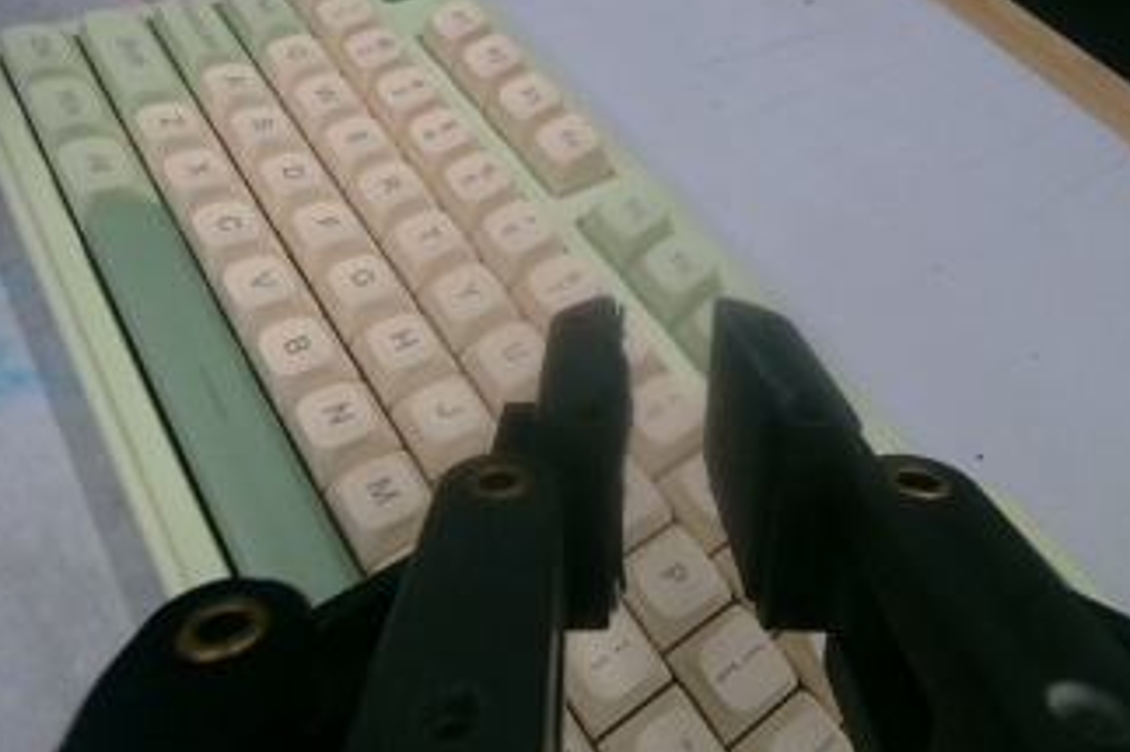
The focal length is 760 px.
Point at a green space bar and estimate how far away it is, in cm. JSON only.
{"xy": [281, 543], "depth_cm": 13.4}
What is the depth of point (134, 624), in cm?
14.7
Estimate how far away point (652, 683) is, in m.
0.131
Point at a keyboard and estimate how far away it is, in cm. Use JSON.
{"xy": [323, 190], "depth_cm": 18.3}
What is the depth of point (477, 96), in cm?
21.2
